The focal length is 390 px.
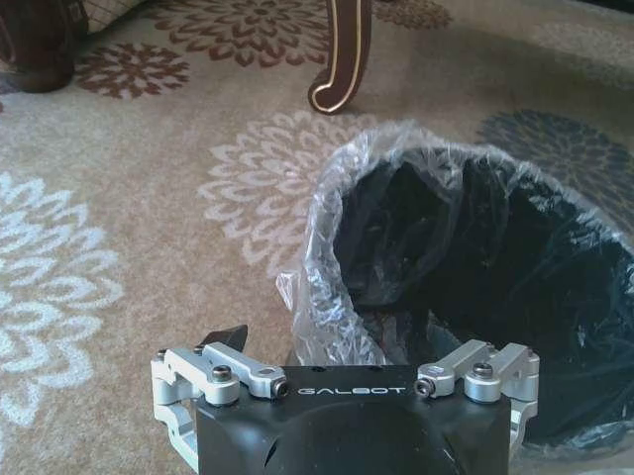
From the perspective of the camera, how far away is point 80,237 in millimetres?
522

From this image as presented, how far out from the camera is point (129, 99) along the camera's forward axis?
2.390 feet

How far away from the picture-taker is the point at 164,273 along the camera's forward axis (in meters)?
0.50

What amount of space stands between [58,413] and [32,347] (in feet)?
0.28

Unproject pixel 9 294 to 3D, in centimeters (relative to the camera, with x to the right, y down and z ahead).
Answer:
(-36.6, 6.0, 45.9)

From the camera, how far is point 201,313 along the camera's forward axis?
47.5cm

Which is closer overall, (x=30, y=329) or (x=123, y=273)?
(x=30, y=329)

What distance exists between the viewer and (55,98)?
2.309 feet

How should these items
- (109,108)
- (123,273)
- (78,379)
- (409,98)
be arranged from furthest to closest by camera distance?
(409,98) > (109,108) > (123,273) > (78,379)

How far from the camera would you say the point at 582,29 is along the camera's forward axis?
51.28 inches

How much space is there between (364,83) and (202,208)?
513mm

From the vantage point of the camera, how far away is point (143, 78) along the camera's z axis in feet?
2.56

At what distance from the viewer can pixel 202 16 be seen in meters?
0.99

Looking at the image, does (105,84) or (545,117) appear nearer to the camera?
(105,84)

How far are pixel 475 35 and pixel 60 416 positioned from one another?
1.31 meters

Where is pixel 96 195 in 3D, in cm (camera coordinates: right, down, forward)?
(-32.7, -7.1, 57.2)

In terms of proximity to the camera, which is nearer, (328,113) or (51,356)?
(51,356)

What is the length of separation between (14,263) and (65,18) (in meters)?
0.47

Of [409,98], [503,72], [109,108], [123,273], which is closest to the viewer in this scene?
[123,273]

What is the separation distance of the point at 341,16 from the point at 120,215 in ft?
1.56

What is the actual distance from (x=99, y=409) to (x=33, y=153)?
0.44m

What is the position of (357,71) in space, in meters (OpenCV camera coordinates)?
(0.071, -0.315, 0.712)

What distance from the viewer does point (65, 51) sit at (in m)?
0.70
